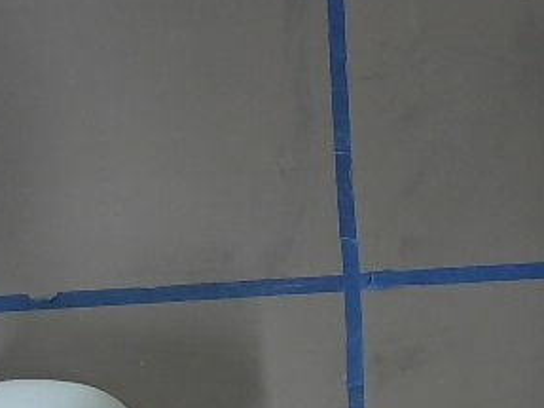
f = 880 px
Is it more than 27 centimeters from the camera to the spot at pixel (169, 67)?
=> yes
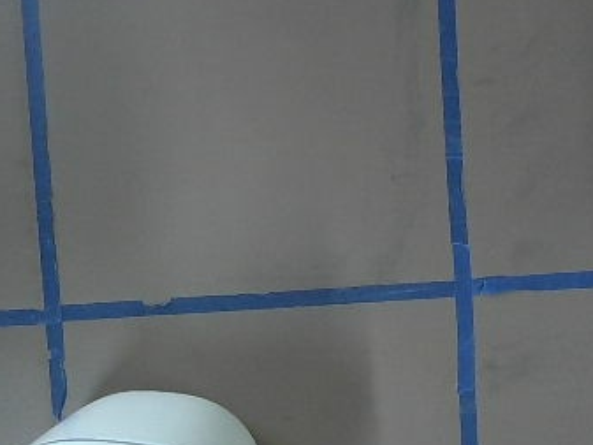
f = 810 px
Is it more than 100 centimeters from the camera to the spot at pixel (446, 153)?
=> no
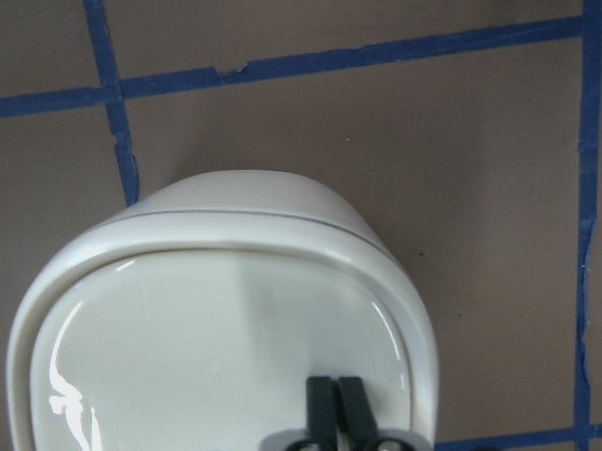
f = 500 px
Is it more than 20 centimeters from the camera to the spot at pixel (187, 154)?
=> yes
